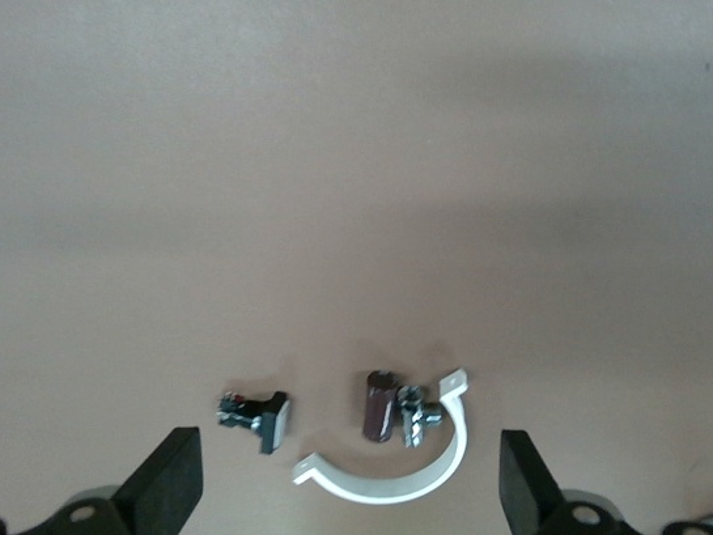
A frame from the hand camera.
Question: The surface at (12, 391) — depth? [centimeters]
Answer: Approximately 49.8 cm.

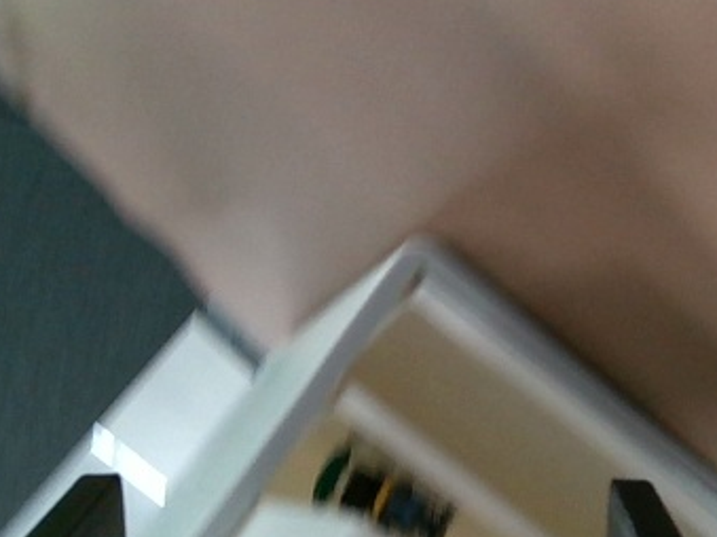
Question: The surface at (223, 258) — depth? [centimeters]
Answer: Approximately 69.5 cm.

